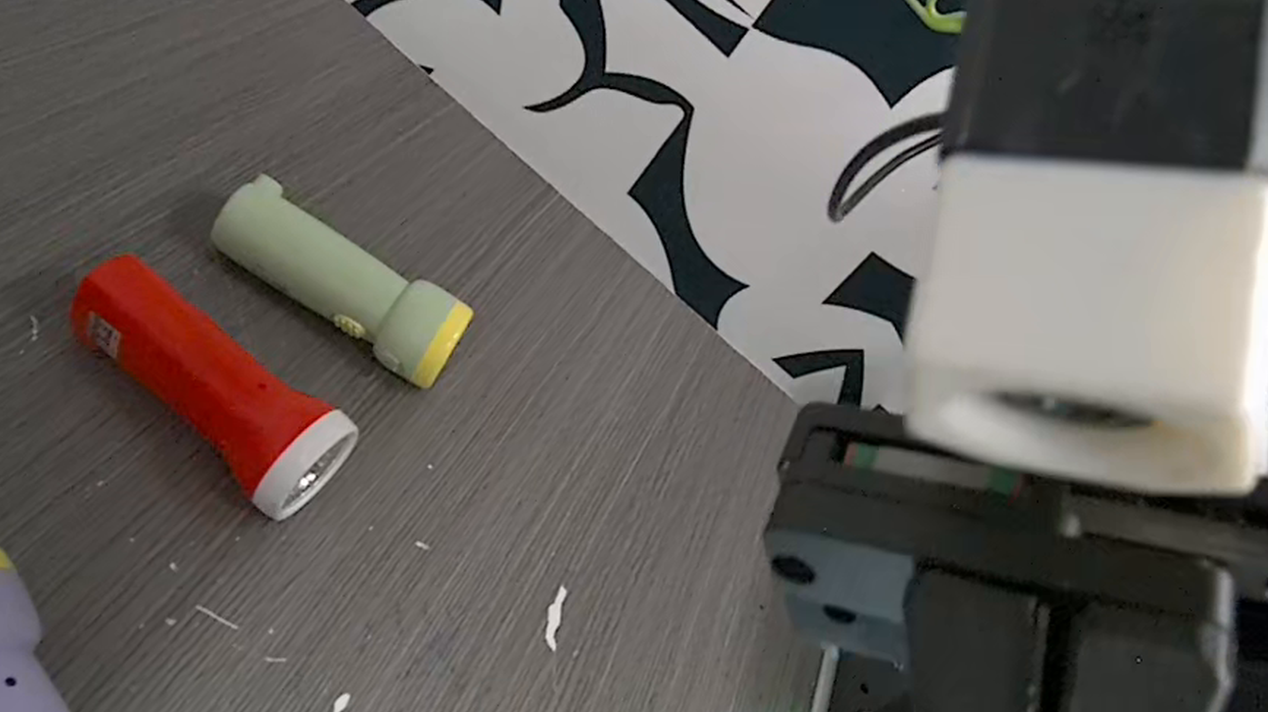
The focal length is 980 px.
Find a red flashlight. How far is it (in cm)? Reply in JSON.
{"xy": [282, 443], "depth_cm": 39.8}
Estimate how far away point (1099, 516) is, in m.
0.15
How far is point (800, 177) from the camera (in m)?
0.73
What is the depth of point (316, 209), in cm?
54.6
